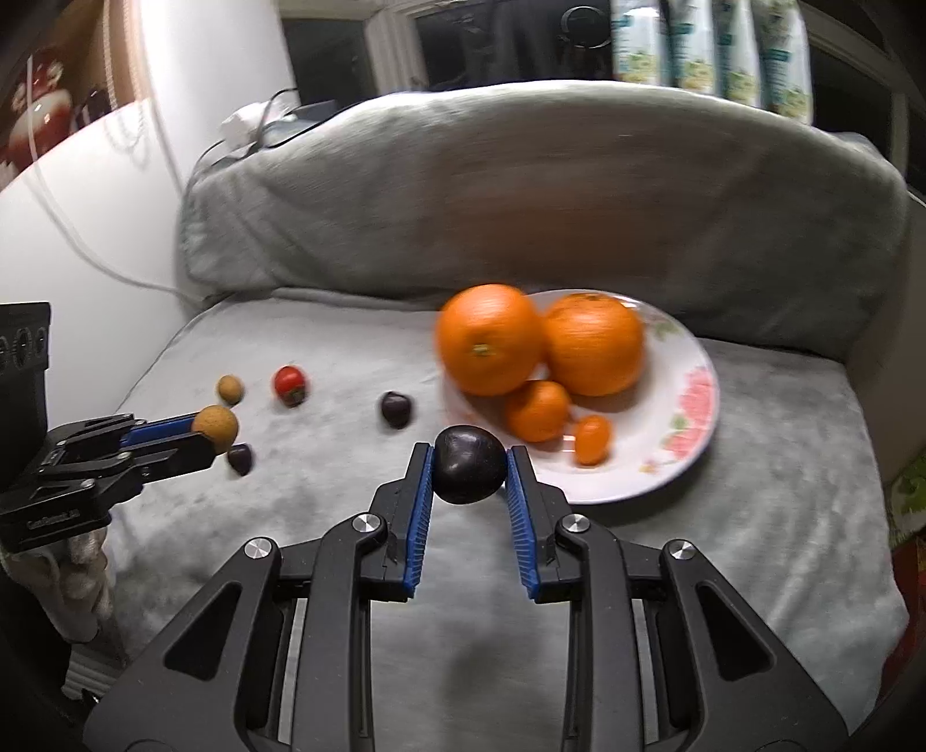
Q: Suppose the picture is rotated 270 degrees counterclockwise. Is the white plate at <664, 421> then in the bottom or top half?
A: bottom
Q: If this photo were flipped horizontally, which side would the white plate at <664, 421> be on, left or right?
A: left
